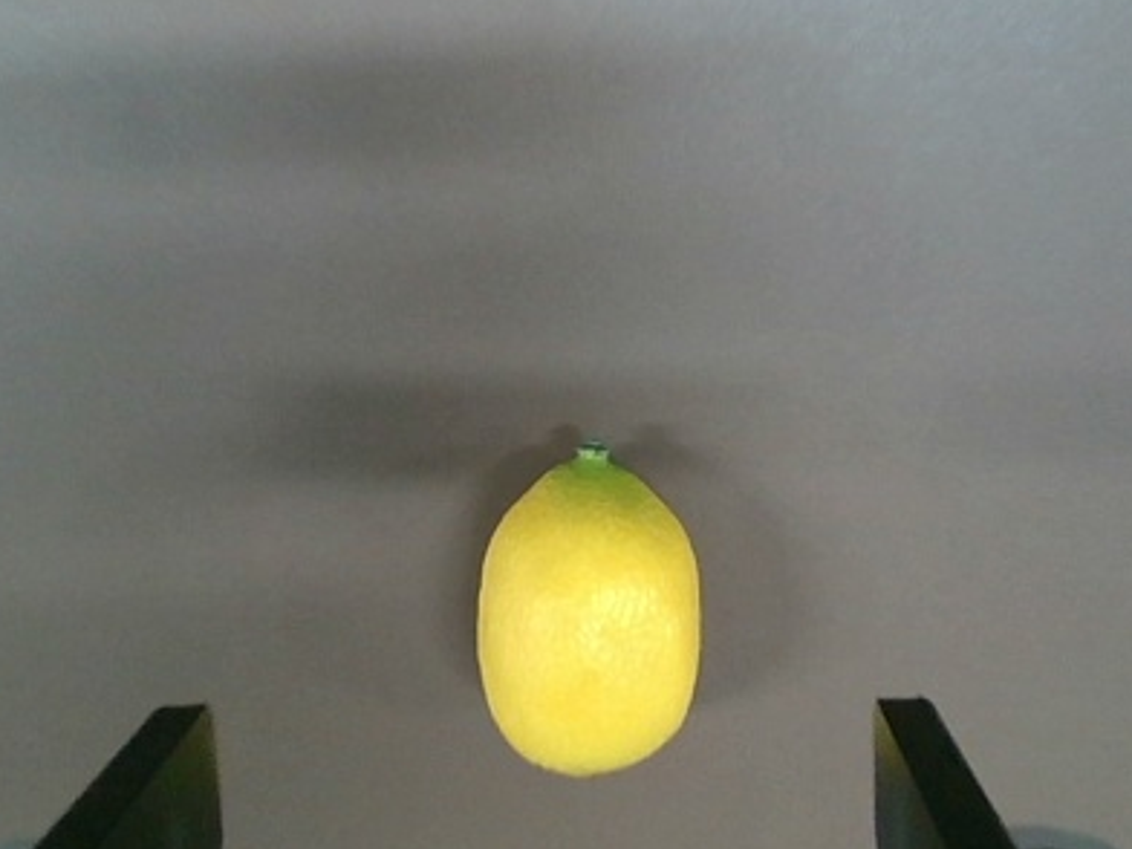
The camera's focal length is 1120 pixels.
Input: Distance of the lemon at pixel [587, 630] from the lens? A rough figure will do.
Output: about 28 cm
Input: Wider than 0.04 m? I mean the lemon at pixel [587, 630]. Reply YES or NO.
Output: YES
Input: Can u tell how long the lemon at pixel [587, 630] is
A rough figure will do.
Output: about 9 cm
